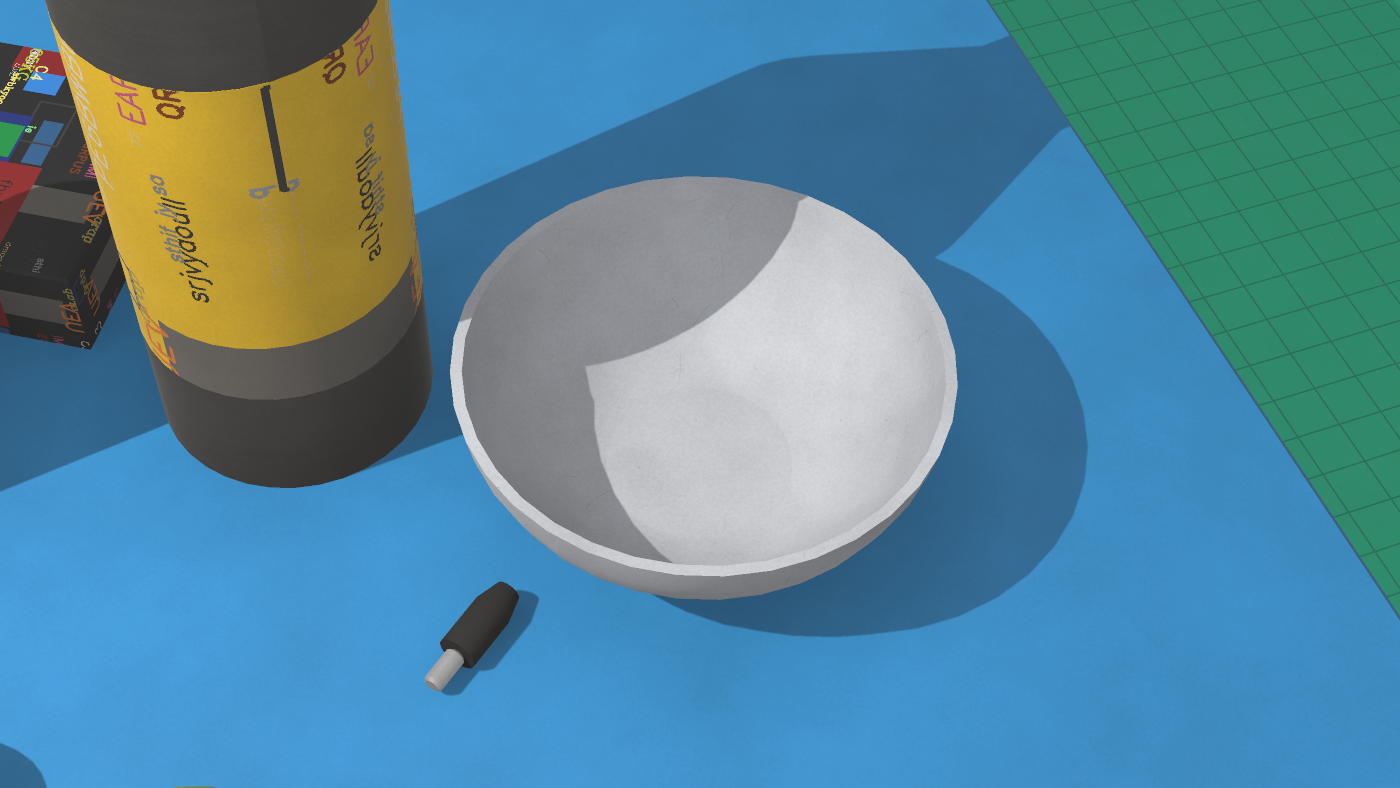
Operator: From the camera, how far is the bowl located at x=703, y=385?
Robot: 59.2 cm
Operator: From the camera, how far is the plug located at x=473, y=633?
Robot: 53.4 cm
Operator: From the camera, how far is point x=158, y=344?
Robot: 54.0 cm
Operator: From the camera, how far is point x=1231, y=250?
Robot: 180.5 cm
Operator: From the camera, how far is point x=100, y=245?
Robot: 59.1 cm
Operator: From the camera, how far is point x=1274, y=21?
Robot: 198.3 cm
